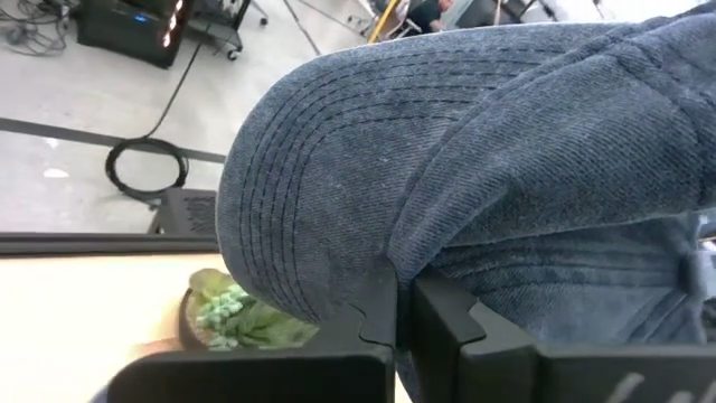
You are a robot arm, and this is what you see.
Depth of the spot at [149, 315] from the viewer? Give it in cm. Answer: ~41.8 centimeters
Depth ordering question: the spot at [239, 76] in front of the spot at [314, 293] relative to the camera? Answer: No
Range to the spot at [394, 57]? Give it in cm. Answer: ~10.6 centimeters
